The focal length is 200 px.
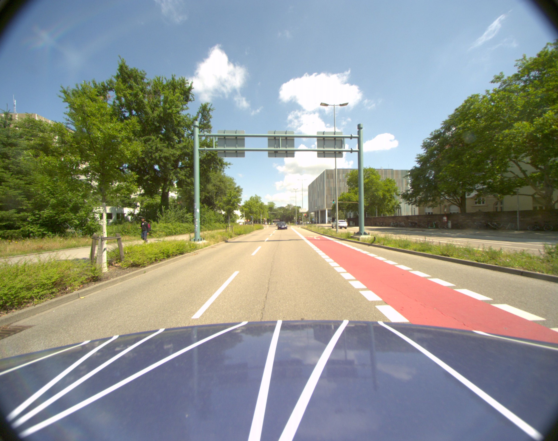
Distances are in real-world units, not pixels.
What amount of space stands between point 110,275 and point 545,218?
35.2 m

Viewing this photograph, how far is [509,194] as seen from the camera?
76.4 ft

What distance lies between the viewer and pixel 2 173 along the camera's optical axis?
11.1 meters

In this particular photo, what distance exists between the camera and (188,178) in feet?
73.3

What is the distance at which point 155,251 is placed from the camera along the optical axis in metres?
7.88

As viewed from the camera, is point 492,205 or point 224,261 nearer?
point 224,261

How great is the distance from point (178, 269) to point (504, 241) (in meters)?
22.9

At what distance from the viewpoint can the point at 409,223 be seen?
35872 millimetres

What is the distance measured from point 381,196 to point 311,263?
153ft

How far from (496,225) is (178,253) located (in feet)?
111

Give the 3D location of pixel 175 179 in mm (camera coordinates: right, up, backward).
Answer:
(-11024, 4525, -20582)

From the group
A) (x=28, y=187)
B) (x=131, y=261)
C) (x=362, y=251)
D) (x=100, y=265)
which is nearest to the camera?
(x=100, y=265)

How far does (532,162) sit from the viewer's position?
19630mm

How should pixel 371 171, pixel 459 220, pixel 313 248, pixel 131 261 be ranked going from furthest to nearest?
1. pixel 371 171
2. pixel 459 220
3. pixel 313 248
4. pixel 131 261

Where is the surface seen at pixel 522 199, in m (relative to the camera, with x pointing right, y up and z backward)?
(34.10, 3.20, -27.52)

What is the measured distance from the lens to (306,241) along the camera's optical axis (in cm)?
1492

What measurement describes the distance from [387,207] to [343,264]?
174 ft

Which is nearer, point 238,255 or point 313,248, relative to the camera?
point 238,255

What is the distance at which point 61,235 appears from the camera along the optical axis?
12840 mm

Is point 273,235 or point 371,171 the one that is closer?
point 273,235

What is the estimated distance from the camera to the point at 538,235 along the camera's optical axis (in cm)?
1650

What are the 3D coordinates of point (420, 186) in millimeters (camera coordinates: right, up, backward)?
(21232, 5502, -29699)

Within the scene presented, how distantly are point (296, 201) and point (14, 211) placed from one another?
69770 mm
